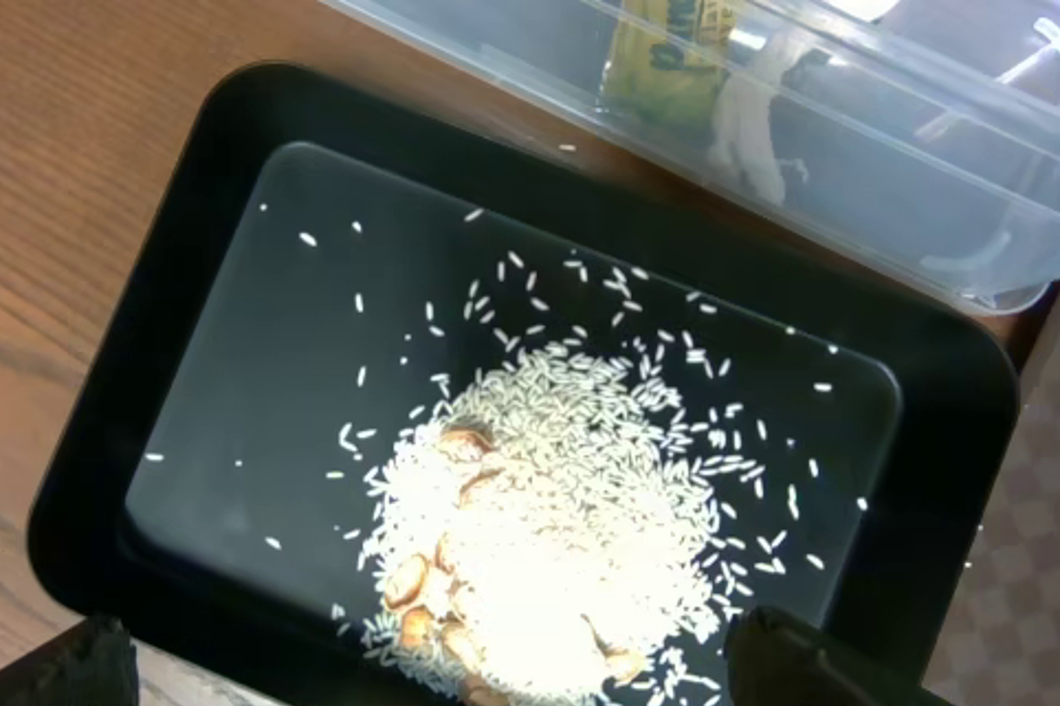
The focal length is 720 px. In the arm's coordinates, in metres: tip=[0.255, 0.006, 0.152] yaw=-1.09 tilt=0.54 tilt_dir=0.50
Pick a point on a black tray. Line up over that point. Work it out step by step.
Black tray: at (148, 528)
Spot straight below the gripper: (426, 528)
Error right in the picture ≈ -0.102 m
Error up in the picture ≈ -0.002 m
Picture right, in the arm's axes = (cos(yaw), sin(yaw)) = (cos(-1.09), sin(-1.09)) = (0.462, -0.887)
Picture up, in the arm's axes = (-sin(yaw), cos(yaw)) = (0.887, 0.462)
Move = error right × picture right + error up × picture up = -0.102 × (0.462, -0.887) + (-0.002) × (0.887, 0.462) = (-0.049, 0.090) m
Goal = tip + move = (0.255, 0.006) + (-0.049, 0.090) = (0.206, 0.096) m
Distance to move = √((-0.049)² + 0.090²) = 0.102 m
Lined up already (within 0.02 m)? 0.102 ≥ 0.02, so no
